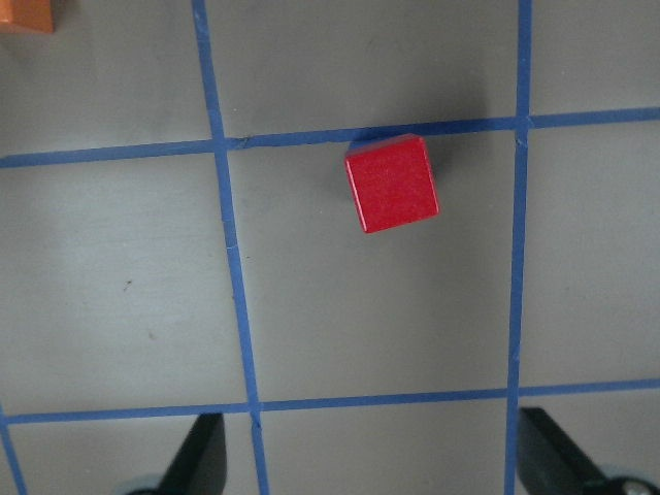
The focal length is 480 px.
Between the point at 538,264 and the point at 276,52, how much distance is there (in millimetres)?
274

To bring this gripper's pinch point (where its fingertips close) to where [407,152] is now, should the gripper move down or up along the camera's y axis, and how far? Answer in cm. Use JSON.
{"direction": "up", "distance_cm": 11.6}

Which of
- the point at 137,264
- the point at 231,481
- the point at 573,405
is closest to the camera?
the point at 137,264

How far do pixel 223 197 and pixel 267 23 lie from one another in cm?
13.8

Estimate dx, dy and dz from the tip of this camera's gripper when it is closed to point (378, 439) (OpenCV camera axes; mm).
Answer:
(30, 126, 294)

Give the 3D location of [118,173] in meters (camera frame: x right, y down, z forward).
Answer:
(-0.178, -0.057, 0.388)

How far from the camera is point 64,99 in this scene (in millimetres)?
373

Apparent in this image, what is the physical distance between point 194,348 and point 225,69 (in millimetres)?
241

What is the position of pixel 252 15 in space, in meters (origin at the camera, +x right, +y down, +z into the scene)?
(-0.063, -0.170, 0.355)

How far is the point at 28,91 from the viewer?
14.61 inches

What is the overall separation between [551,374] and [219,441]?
378mm

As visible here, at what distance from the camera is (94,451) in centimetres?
46.2

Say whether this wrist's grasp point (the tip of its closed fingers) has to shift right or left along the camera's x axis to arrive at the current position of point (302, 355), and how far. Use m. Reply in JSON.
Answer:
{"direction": "left", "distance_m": 0.041}

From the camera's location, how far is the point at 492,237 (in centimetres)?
39.8

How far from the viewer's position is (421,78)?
14.36 inches

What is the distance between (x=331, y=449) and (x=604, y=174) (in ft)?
1.127

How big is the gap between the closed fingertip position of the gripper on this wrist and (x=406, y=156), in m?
0.174

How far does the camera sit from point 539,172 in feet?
1.255

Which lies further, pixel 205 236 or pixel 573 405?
pixel 573 405

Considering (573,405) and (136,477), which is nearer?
(573,405)

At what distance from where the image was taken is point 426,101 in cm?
36.9

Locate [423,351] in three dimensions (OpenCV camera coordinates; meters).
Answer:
(0.078, 0.096, 0.427)

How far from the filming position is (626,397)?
1.434ft

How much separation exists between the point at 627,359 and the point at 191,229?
15.80 inches

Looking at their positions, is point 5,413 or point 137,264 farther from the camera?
point 5,413

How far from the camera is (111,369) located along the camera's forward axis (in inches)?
17.22

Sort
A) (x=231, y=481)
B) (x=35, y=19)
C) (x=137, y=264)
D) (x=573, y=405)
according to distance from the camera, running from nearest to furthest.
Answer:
(x=35, y=19)
(x=137, y=264)
(x=573, y=405)
(x=231, y=481)
